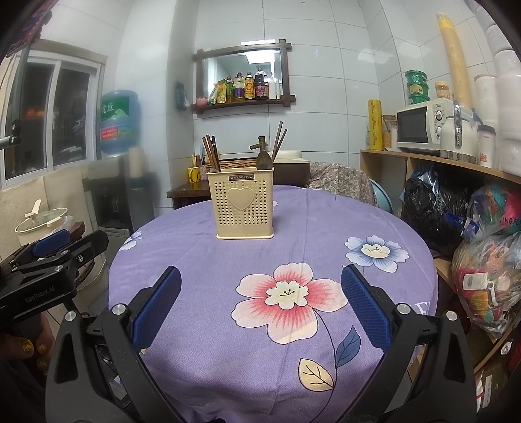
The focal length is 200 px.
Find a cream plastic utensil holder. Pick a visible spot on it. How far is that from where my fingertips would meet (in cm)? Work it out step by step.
Where the fingertips would meet: pixel (262, 265), depth ≈ 12.9 cm
Cream plastic utensil holder: pixel (241, 193), depth ≈ 41.6 cm
Forward = object depth - fingertip depth = 41.6 - 12.9 = 28.7 cm
Right of the fingertips ≈ -4.2 cm
Down from the fingertips ≈ -7.2 cm
Straight-line distance = sqrt(forward^2 + right^2 + down^2) = sqrt(28.7^2 + (-4.2)^2 + (-7.2)^2) = 29.9 cm
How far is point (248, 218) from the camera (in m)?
0.436
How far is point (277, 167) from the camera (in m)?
0.974
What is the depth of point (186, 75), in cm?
117.3
